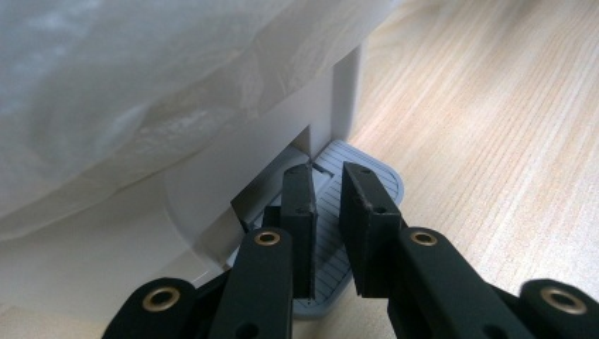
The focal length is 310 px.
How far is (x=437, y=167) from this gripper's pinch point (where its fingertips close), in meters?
0.055

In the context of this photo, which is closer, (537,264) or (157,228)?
(157,228)

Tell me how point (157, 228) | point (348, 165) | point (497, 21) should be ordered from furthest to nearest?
point (497, 21)
point (348, 165)
point (157, 228)

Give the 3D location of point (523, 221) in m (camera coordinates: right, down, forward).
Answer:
(0.086, 0.020, 0.116)

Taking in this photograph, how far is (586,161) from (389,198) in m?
0.113

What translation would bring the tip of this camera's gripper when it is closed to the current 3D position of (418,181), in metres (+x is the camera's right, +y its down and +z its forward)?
(0.041, -0.001, 0.018)

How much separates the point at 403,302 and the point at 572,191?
106mm

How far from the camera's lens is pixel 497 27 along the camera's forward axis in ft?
0.639

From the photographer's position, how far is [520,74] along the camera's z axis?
16.6cm

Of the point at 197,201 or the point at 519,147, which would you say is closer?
the point at 197,201

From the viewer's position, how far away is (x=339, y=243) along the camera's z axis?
0.329 feet

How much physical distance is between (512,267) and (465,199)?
1.14 inches

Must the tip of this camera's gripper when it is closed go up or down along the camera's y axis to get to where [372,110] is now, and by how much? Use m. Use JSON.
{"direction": "up", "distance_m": 0.037}

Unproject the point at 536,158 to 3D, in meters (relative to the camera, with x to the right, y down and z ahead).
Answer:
(0.104, -0.004, 0.132)

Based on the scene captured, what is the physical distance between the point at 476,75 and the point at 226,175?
15.9 centimetres

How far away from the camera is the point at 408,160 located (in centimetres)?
13.8

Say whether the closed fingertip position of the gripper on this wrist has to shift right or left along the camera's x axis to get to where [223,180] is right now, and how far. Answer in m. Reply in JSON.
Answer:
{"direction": "left", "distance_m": 0.029}

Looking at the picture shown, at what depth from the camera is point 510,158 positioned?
13.3 centimetres

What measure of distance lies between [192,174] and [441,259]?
0.172 feet

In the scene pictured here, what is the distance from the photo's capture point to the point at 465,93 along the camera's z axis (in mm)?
160

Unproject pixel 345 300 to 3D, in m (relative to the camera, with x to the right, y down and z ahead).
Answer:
(0.016, 0.045, 0.105)

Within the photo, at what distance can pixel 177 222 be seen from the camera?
66 millimetres

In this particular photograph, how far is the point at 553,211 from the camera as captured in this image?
0.384 ft

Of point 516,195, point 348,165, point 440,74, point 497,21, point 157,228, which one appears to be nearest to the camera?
point 157,228

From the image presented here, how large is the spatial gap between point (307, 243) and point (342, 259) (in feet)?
0.106

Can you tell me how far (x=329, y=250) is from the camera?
10.0 cm

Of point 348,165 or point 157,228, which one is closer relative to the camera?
point 157,228
